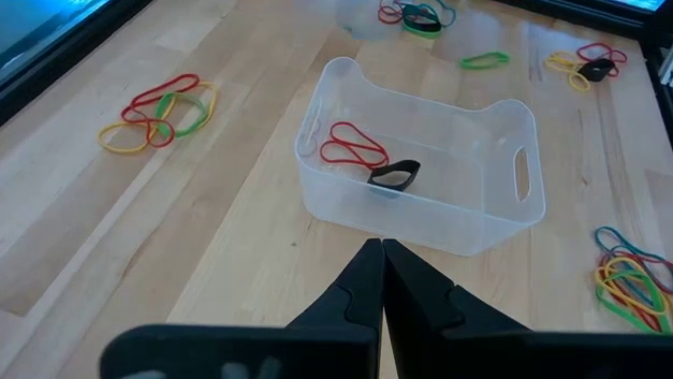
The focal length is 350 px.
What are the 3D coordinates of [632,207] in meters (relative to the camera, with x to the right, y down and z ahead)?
(0.323, 0.020, 0.373)

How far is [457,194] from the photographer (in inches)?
13.82

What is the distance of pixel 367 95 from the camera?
0.355m

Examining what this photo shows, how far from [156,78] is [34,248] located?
0.211 meters

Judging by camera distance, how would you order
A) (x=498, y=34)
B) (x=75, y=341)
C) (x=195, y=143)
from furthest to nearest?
1. (x=498, y=34)
2. (x=195, y=143)
3. (x=75, y=341)

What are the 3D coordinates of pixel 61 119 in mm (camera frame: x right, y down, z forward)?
(-274, -70, 345)

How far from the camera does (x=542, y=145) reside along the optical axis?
41.0cm

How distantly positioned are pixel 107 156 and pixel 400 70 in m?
0.348

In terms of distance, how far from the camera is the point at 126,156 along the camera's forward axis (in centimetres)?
33.1

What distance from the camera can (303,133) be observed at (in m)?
0.282

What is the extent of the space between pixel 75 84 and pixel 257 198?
24.4 centimetres

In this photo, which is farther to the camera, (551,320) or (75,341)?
(551,320)

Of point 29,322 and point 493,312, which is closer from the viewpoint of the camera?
point 493,312

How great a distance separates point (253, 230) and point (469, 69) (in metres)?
0.364

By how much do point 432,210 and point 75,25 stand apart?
44.3 cm

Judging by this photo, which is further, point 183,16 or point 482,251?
point 183,16

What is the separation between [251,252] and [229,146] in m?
0.119

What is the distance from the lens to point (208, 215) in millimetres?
308

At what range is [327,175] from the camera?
0.254 m

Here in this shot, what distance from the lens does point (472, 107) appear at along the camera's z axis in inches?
16.95

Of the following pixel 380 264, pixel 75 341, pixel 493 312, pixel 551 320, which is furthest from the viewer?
pixel 551 320

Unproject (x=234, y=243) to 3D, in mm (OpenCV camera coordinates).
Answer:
(-87, 46, 296)

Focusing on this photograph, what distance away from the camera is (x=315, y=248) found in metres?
0.303
